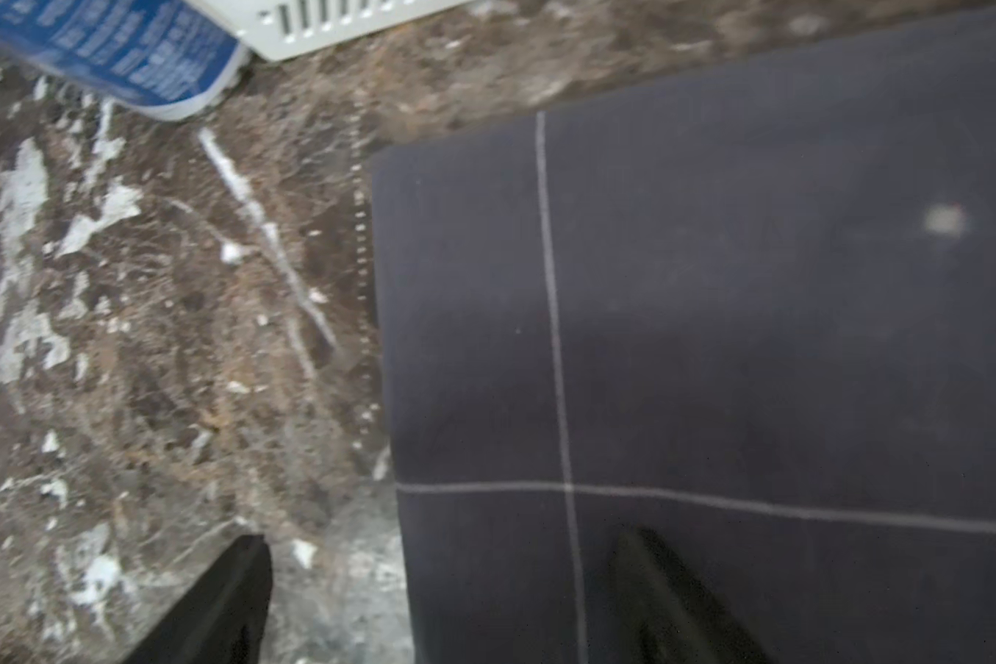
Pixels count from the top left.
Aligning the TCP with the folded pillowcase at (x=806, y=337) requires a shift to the right.
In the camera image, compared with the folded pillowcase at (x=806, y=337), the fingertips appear lower.
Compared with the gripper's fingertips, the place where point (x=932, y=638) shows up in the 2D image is lower.
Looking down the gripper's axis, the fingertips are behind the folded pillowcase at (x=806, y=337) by 1.5 cm.
